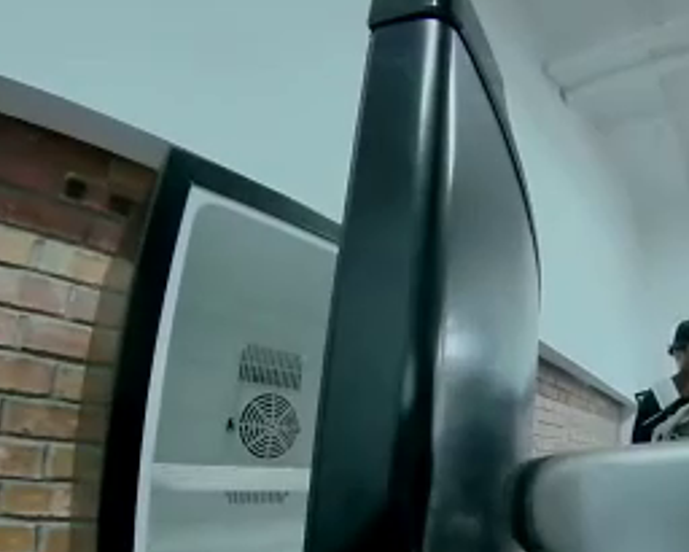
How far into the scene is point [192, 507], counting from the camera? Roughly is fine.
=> 404 mm
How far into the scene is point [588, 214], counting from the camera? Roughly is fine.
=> 1918 mm
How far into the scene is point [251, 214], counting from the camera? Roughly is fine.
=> 305 mm
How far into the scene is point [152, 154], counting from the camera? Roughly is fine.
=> 614 mm
